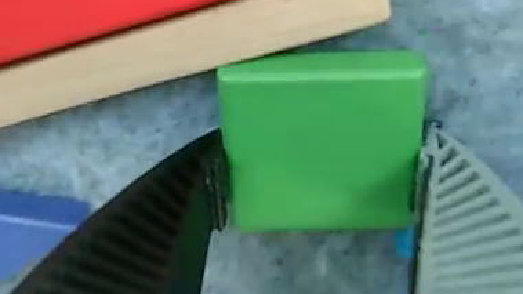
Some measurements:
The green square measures 1.5 inches across.
